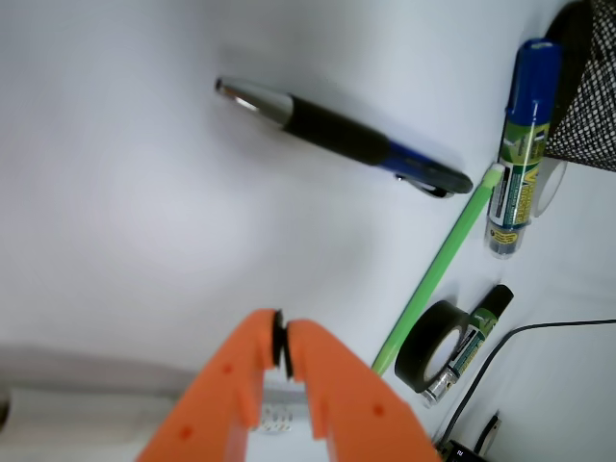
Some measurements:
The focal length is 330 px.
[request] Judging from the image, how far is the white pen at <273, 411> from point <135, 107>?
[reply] 11.7cm.
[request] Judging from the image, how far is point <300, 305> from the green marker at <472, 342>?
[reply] 20.7cm.
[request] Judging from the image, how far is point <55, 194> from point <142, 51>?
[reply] 3.1cm.
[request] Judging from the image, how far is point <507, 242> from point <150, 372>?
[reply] 20.8cm.
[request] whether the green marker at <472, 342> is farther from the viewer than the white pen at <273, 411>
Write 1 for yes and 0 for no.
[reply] 1
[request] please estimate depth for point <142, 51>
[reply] 6.0cm.
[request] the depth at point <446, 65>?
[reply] 12.0cm.
